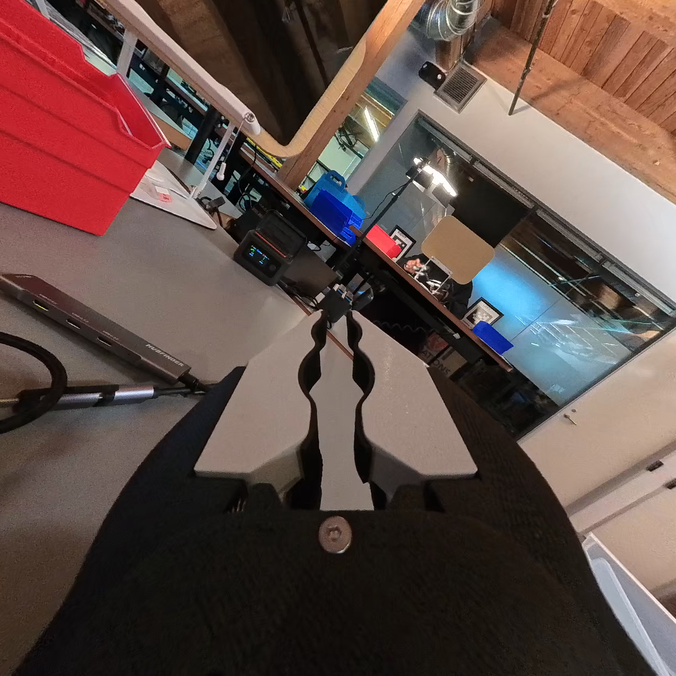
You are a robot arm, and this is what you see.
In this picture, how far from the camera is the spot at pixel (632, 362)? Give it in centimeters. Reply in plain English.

The distance between the camera and the spot at pixel (632, 362) comes out to 308 centimeters.

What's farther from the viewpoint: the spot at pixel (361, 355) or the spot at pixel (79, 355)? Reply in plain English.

Comparing the spot at pixel (79, 355) and the spot at pixel (361, 355), the more distant object is the spot at pixel (79, 355).

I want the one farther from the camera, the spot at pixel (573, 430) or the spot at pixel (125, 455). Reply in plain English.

Out of the spot at pixel (573, 430) and the spot at pixel (125, 455), the one further from the camera is the spot at pixel (573, 430).

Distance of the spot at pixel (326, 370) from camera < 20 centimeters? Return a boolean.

False

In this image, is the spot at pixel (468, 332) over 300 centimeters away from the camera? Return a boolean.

False

